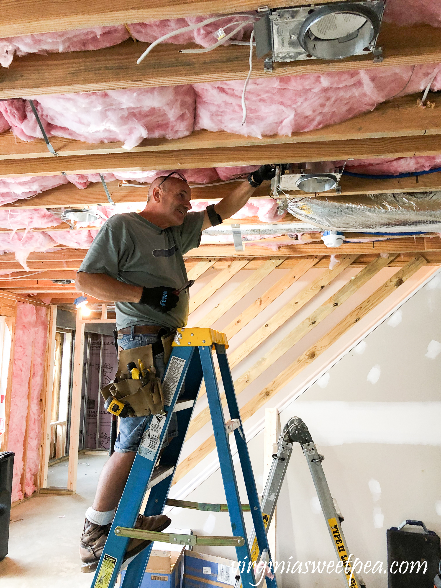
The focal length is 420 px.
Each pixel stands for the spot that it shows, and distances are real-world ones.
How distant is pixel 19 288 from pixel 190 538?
4.36m

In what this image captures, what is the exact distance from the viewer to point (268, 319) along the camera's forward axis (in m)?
3.90

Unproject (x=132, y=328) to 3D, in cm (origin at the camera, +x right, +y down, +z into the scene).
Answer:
(-34, 13, 163)

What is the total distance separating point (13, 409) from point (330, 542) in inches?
151

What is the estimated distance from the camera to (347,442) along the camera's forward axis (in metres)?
3.25

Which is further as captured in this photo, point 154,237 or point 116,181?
point 116,181

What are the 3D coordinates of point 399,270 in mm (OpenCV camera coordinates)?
(1548, -203, 3668)

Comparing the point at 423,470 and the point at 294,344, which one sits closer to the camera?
the point at 423,470

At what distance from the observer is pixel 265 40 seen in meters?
1.11

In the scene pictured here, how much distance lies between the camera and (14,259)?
355 centimetres

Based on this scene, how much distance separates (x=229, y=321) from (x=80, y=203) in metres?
2.06

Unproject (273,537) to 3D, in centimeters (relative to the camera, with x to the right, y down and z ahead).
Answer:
(36, 168, 292)

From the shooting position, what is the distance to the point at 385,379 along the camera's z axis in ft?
10.9

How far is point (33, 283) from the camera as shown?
466 cm

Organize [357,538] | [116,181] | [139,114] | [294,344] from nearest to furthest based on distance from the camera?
[139,114] < [116,181] < [357,538] < [294,344]

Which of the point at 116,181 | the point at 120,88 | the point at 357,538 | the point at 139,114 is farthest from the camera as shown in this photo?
the point at 357,538

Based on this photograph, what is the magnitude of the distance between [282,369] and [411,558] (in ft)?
5.34

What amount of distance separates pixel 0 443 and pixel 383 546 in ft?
13.4

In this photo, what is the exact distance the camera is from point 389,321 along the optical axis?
3.40 meters

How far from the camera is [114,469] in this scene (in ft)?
4.99

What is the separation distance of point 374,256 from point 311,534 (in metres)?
2.32

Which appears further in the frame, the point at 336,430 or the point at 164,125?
the point at 336,430

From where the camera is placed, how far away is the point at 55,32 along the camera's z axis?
1167 millimetres
